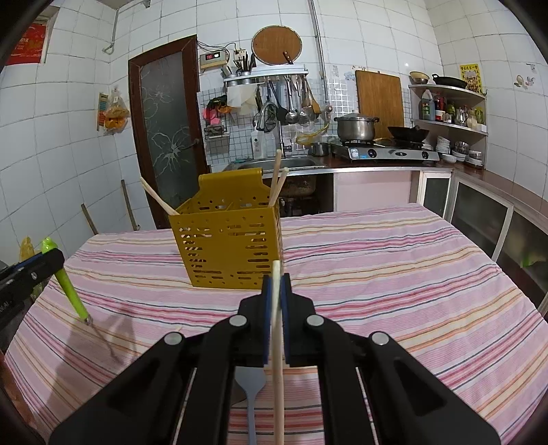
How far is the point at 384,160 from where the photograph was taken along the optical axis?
1080mm

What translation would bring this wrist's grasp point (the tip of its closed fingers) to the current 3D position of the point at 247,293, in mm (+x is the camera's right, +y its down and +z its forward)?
(-42, 65, 172)

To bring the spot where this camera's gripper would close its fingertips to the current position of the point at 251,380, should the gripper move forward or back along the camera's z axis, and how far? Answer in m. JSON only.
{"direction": "forward", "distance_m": 0.041}

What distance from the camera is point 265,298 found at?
3.75 inches

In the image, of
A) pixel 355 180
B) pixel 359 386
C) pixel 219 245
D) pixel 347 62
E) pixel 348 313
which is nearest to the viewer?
pixel 359 386

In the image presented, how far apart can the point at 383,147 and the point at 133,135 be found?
191.0 cm

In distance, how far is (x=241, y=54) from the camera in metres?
1.148

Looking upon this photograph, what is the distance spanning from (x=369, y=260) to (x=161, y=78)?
1.855 m

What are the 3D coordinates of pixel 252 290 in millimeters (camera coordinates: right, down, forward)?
(-34, 99, 308)

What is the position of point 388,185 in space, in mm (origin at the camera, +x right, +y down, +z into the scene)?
(683, -236, 1120)

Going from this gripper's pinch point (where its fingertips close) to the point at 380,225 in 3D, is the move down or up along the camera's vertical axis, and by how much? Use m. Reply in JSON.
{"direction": "up", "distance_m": 0.035}

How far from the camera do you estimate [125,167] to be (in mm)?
1488

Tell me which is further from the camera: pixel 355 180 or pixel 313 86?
pixel 313 86

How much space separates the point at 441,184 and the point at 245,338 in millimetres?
1540

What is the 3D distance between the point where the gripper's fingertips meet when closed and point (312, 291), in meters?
0.176

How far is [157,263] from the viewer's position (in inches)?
15.03

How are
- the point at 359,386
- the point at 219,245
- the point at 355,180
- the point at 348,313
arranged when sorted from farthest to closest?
the point at 355,180 > the point at 219,245 > the point at 348,313 > the point at 359,386

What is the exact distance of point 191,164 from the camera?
5.081 ft

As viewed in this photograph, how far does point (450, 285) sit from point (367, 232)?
20.8 cm

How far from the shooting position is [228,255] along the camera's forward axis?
289 millimetres

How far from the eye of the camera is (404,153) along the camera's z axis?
1.050 m

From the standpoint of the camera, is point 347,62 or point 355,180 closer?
point 355,180

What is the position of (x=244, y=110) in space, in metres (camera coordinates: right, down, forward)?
(-0.205, -0.768, 1.261)

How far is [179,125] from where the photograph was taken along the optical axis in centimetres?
140.2

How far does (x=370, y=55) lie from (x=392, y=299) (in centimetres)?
184.4

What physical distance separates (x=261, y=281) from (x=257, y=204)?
0.120 meters

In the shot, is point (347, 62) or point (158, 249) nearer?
point (158, 249)
